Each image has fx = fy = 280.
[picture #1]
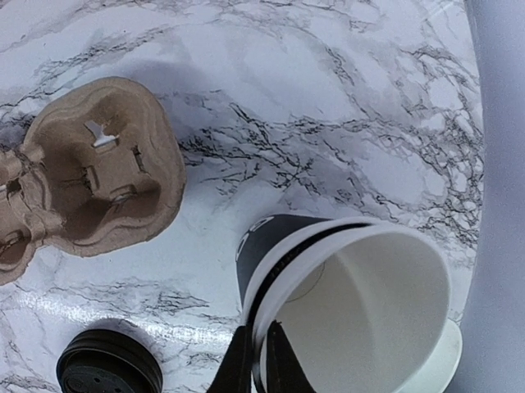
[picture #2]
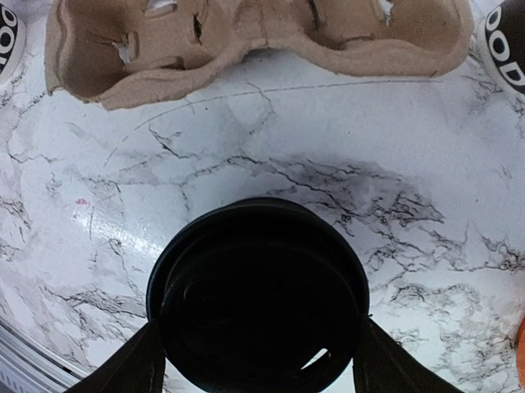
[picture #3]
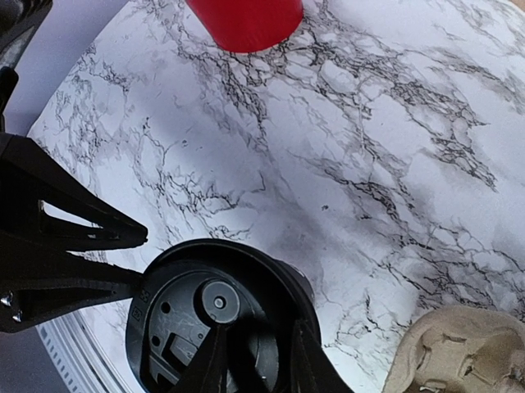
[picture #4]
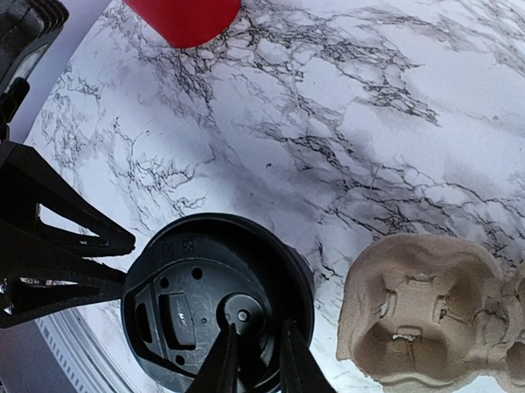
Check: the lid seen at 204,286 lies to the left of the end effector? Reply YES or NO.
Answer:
YES
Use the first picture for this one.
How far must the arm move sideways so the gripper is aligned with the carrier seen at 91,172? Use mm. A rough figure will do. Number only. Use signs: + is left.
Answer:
123
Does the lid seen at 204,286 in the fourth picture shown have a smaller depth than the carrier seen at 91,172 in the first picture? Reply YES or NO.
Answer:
YES
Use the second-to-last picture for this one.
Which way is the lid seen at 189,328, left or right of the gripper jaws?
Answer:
left
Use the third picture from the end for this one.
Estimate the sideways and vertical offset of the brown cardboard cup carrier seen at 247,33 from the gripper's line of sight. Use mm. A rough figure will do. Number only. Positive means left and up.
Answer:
[5, 102]
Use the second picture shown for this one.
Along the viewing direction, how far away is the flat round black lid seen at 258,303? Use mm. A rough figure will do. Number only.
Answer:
88
